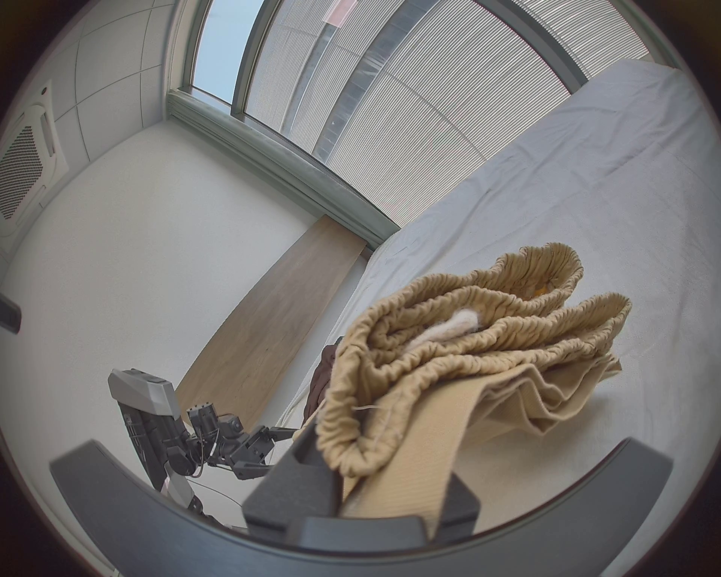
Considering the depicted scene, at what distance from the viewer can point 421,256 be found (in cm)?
67.8

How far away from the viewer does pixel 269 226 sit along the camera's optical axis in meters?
1.212

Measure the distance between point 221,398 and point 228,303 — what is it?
0.476 meters

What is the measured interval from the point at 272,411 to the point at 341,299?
73.1 cm

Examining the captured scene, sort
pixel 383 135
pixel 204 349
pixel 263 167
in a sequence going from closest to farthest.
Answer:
pixel 204 349 < pixel 383 135 < pixel 263 167

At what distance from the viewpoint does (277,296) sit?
3.310 ft

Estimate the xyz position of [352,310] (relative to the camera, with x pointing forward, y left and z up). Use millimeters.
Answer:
(971, 38, -107)

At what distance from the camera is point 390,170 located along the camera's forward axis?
42.59 inches

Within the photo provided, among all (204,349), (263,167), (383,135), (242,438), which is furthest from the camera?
(263,167)

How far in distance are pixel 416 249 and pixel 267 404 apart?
96.3 cm

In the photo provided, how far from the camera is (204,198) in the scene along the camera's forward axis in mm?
1026

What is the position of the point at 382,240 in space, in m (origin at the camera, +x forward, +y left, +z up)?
(1.363, -0.163, 0.343)

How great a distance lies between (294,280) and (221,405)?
29.31 inches

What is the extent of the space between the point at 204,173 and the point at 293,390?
161.1 cm

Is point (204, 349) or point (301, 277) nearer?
point (204, 349)

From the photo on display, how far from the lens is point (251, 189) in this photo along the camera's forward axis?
1238 millimetres

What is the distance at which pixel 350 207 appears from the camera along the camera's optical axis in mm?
1238

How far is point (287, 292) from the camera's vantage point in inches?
40.89

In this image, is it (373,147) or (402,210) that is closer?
(373,147)

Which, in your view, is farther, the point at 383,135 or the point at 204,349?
the point at 383,135

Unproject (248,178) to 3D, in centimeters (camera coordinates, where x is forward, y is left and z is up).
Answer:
(125.9, 85.7, 85.0)

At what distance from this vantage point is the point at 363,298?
3.079 ft

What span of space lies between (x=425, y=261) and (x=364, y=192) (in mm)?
888
